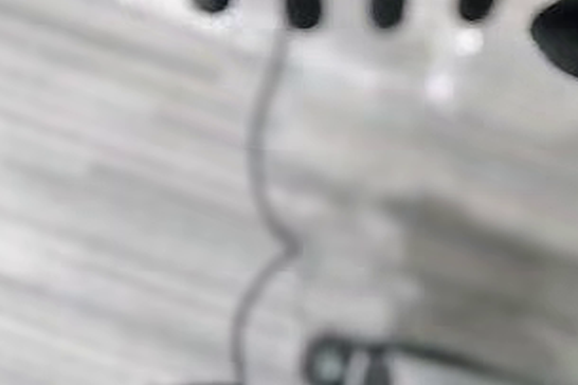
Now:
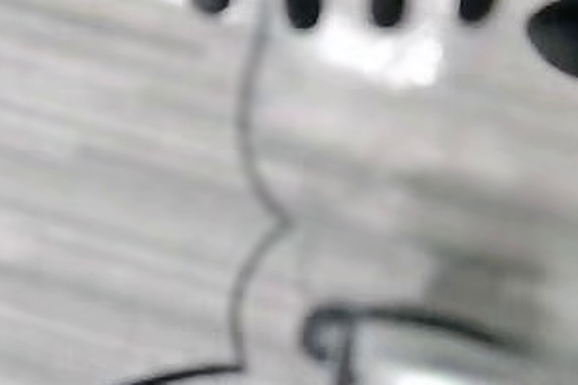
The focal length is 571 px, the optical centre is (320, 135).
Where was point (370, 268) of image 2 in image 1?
[374, 298]
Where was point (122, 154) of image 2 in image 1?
[132, 172]
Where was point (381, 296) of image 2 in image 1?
[387, 328]
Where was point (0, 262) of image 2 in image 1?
[5, 275]
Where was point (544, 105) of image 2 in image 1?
[550, 144]
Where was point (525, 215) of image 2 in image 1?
[529, 251]
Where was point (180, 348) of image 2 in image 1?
[181, 370]
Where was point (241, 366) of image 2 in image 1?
out of view
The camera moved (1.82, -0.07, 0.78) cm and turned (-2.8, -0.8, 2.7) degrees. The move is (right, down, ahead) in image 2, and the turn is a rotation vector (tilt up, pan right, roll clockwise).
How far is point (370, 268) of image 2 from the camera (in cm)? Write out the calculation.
In image 1: (374, 298)
Lens distortion: small
Without the rotation = (374, 298) rotated by (2.8, 0.8, -2.7) degrees = (388, 266)
Parallax in x = 388 - 370 = 18 px
Pixels from centre = 388 - 320 = 68 px
Depth = (focal length * move right - pixels from centre * move ahead) / parallax = (571 * 1.82 - 68 * 0.78) / 18 = (1039.22 - 53.04) / 18 = 986.18 / 18 = 54.8 cm
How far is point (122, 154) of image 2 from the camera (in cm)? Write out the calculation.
In image 1: (132, 172)
Lens distortion: small
Without the rotation = (132, 172) rotated by (2.8, 0.8, -2.7) degrees = (143, 153)
Parallax in x = 143 - 122 = 21 px
Pixels from centre = 143 - 320 = -177 px
Depth = (focal length * move right - pixels from centre * move ahead) / parallax = (571 * 1.82 - (-177) * 0.78) / 21 = (1039.22 - (-138.06)) / 21 = 1177.28 / 21 = 56.1 cm
